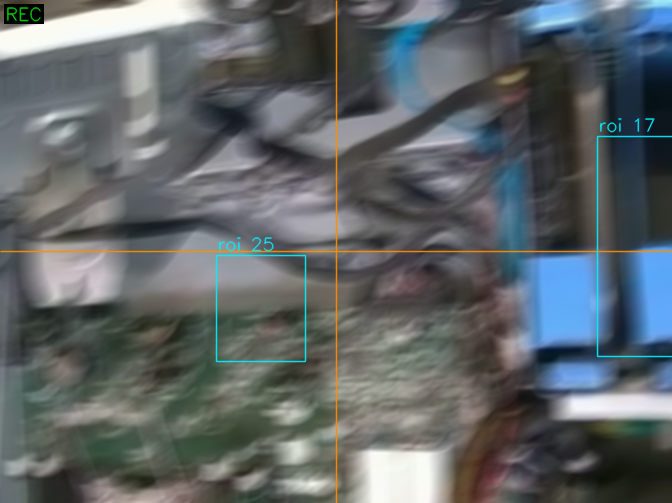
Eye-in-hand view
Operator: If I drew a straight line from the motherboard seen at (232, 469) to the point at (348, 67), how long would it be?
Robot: 11.3in
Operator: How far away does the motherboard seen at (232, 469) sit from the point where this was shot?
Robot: 15.5in
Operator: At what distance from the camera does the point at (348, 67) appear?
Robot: 6.1in
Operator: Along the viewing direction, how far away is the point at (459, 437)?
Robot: 14.2in
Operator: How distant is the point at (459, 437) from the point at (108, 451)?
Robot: 8.3in
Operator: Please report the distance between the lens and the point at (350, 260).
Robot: 15.8in
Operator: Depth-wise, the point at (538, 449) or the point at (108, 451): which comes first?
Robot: the point at (538, 449)
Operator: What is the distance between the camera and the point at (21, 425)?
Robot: 18.7in
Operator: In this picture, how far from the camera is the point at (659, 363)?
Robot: 8.3in
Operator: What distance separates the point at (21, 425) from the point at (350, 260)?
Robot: 9.3in
